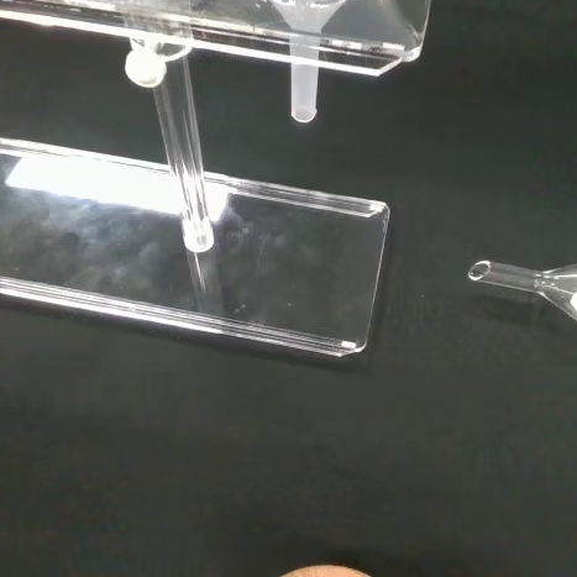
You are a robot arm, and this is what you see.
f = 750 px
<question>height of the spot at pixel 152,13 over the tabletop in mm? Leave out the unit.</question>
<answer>180</answer>
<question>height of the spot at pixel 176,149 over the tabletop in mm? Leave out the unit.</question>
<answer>84</answer>
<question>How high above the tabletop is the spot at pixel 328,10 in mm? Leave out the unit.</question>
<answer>182</answer>
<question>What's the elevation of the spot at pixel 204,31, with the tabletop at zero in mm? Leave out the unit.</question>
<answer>177</answer>
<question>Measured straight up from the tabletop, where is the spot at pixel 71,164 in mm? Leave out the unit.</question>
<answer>0</answer>
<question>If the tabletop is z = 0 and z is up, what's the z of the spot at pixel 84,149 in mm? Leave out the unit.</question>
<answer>0</answer>
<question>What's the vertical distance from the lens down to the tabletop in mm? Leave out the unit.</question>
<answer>342</answer>
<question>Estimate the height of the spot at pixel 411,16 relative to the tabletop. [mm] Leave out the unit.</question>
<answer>183</answer>
